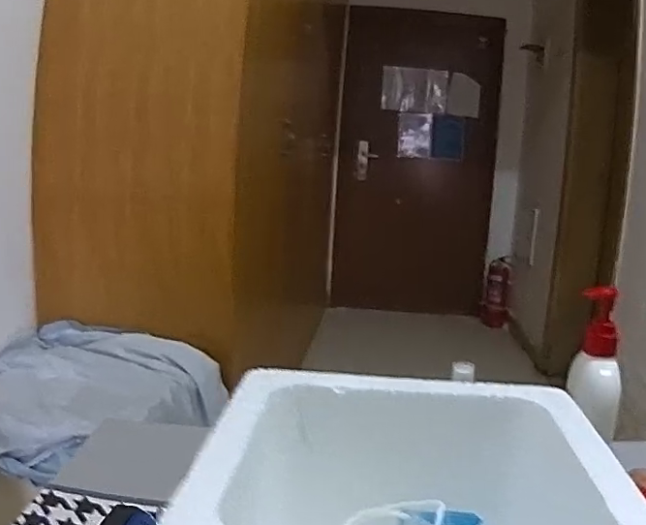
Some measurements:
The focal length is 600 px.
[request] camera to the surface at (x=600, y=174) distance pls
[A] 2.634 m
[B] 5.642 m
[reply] [A]
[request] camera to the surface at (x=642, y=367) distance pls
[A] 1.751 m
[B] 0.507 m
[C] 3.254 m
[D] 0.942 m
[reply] [A]
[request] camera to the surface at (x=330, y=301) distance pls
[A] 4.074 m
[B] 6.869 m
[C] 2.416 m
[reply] [A]
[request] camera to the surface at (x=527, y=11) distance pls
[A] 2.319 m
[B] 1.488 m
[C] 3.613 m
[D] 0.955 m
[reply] [C]
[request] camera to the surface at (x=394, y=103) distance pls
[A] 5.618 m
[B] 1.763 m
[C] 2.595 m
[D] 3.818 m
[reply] [D]
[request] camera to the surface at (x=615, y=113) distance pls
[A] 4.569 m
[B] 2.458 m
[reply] [B]
